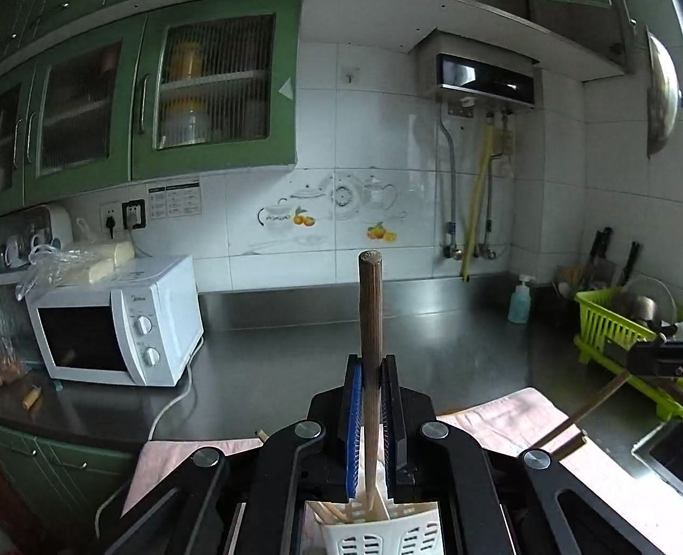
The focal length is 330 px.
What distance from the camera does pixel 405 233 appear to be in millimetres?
1055

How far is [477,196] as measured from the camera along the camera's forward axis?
1.01 meters

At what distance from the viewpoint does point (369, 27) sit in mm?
714

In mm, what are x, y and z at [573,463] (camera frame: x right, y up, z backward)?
(379, -314, -385)

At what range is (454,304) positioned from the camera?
112.6 cm

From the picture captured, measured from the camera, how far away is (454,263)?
1110 mm

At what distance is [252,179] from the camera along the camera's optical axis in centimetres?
93.0

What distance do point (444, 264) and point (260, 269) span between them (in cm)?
61.4

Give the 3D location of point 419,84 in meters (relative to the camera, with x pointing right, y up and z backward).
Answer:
(0.233, 0.613, -0.897)

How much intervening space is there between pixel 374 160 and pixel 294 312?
536 millimetres

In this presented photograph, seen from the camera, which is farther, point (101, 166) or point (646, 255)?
point (646, 255)

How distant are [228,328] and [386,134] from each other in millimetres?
791

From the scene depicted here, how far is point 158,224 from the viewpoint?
0.91 metres

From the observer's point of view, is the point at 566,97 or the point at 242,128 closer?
the point at 242,128

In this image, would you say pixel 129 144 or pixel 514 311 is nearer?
pixel 129 144

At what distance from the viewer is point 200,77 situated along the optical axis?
581mm

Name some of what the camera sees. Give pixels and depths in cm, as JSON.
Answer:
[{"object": "white slotted utensil holder", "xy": [379, 543], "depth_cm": 24.6}, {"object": "pink cloth", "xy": [607, 465], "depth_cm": 35.3}, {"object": "wooden chopstick", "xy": [371, 320], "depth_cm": 10.5}]

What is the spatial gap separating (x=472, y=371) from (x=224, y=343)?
0.69m
